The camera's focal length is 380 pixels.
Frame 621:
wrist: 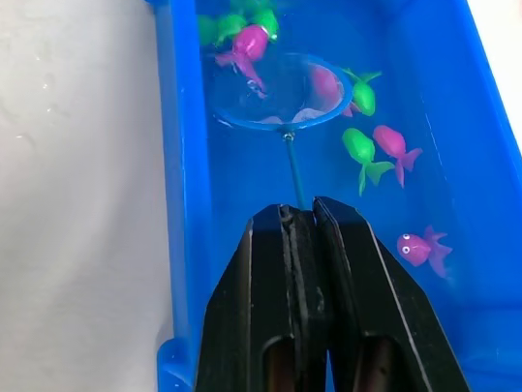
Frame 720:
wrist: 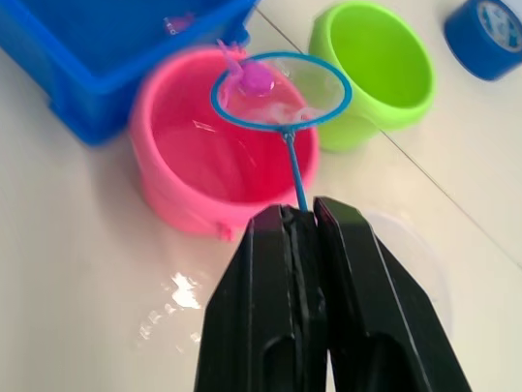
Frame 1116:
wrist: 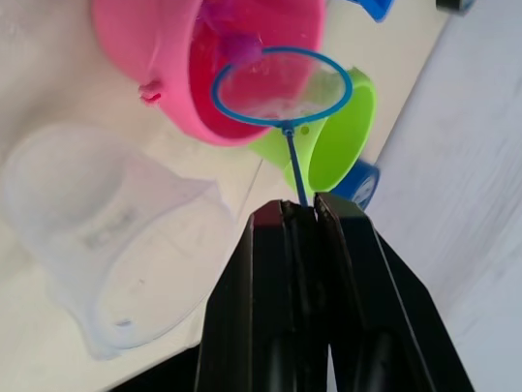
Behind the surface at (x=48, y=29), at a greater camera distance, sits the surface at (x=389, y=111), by 43.6cm.
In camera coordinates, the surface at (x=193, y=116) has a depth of 17.8cm.
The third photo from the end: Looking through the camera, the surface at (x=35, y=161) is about 17.1cm away.
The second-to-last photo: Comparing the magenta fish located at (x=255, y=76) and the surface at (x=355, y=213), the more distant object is the magenta fish located at (x=255, y=76).
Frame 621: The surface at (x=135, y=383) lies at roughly 16.3cm from the camera.
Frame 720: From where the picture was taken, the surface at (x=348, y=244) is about 6.8cm away.
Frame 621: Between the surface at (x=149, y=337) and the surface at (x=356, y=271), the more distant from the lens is the surface at (x=149, y=337).
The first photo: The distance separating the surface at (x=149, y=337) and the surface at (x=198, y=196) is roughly 8.4cm.
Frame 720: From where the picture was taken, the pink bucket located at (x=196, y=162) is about 29.2cm away.
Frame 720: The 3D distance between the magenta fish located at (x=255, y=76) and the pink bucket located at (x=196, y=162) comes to 10.3cm.
